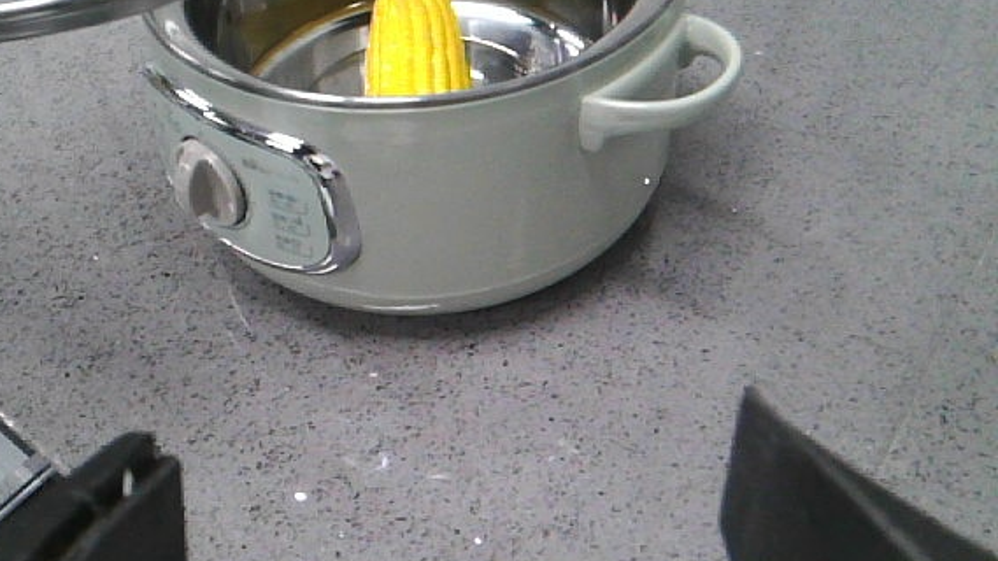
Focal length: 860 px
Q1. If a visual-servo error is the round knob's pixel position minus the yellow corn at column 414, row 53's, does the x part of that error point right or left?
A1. left

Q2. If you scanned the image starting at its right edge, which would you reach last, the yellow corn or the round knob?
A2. the round knob

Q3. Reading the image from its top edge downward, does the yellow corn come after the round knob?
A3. no

